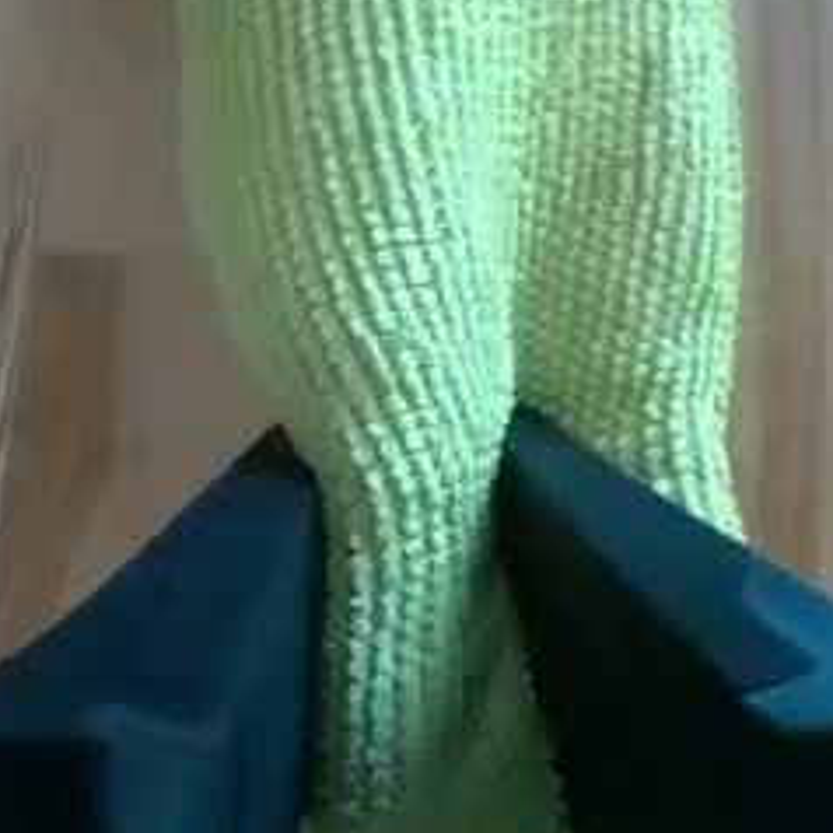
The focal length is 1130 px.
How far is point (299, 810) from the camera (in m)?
0.085
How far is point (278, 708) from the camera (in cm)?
7.0
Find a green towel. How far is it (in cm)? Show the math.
Location: (460, 96)
Endpoints: (215, 277), (738, 234)
Apparent size = sqrt((738 - 215)^2 + (277 - 234)^2) = 525 px
Physical size: about 4.2 cm
Depth = focal length * physical size / apparent size = 1130 * 4.2 / 525 = 9.0 cm
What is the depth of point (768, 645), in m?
0.063
